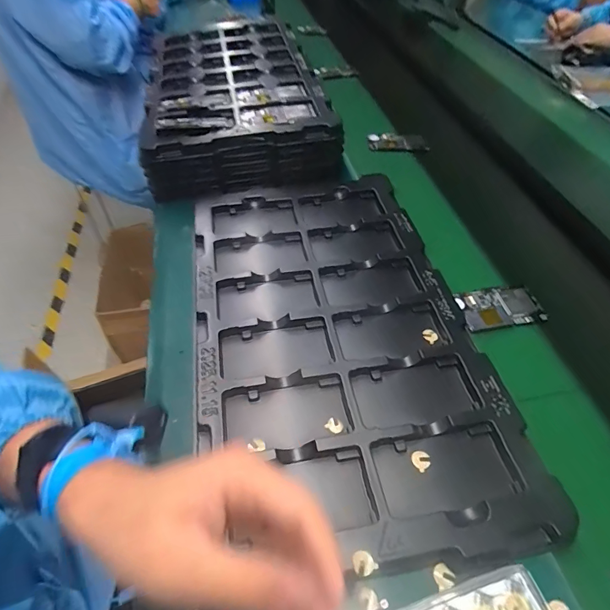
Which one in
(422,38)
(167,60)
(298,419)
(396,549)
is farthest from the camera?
(422,38)

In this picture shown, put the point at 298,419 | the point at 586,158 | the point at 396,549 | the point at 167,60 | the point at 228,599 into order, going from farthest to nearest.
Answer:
the point at 586,158
the point at 167,60
the point at 298,419
the point at 396,549
the point at 228,599

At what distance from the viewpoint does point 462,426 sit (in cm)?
41.6

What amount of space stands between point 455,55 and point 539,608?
153.0cm

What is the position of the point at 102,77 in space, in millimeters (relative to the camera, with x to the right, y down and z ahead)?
(-517, -580, 1011)

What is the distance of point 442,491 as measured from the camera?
37.5 cm

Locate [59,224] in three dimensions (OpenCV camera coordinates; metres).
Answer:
(-0.913, -0.300, 1.478)

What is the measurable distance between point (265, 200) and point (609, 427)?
0.55 meters

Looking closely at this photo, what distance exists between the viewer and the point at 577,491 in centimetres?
44.4

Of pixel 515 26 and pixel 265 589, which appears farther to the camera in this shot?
pixel 515 26

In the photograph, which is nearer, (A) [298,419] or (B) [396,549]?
(B) [396,549]

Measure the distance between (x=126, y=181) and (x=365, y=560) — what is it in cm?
113.3

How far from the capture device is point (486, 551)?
1.111 feet

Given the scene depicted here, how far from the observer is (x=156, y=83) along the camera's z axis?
2.662 ft

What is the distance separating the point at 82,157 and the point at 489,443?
1193mm

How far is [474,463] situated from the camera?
391 mm

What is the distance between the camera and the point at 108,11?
918 millimetres

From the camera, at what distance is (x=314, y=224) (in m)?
0.62

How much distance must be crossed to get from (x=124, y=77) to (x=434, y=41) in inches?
39.10

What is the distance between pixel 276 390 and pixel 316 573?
9.46 inches

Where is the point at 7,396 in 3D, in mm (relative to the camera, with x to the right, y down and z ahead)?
(-226, 70, 301)

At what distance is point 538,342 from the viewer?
509 millimetres

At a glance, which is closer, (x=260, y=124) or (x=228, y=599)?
(x=228, y=599)
